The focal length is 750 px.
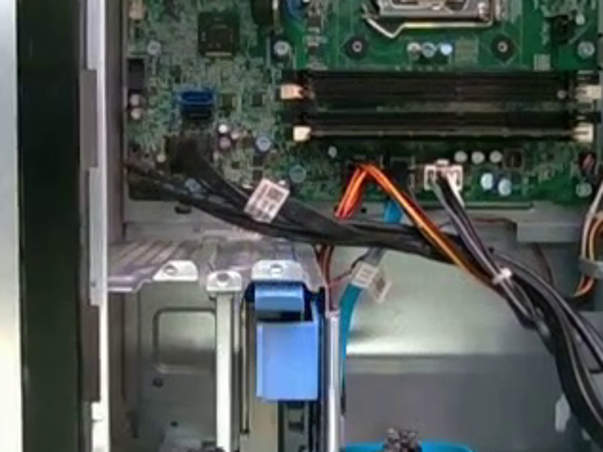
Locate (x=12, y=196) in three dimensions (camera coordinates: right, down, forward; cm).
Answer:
(-15.9, -1.6, 40.5)

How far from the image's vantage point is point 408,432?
1.382 feet

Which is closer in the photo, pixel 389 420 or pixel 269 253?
pixel 269 253

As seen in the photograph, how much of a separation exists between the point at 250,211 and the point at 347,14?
0.125 m

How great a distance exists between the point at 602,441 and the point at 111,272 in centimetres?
19.8

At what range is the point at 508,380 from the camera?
0.425 metres

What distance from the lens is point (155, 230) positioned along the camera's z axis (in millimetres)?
393

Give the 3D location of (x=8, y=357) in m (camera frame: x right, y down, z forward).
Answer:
(-0.163, 0.074, 0.413)

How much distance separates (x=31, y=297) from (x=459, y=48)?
0.831ft

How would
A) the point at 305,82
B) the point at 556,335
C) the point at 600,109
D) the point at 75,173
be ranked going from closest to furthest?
the point at 75,173, the point at 556,335, the point at 305,82, the point at 600,109

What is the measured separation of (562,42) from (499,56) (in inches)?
1.27

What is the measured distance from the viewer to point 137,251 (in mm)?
334

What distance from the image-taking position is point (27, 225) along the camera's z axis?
232 mm

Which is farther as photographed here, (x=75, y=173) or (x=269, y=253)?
(x=269, y=253)

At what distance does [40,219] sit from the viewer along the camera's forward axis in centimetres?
23.2

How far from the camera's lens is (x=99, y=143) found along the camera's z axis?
9.33 inches

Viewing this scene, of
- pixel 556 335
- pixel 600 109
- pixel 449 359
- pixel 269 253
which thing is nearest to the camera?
pixel 269 253

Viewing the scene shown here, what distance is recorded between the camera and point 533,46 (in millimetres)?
390

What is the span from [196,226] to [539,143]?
183mm

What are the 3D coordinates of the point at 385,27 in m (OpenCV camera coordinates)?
(0.043, -0.102, 0.384)

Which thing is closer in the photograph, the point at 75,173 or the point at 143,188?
the point at 75,173

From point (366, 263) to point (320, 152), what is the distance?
0.213 ft

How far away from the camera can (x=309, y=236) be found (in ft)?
1.100
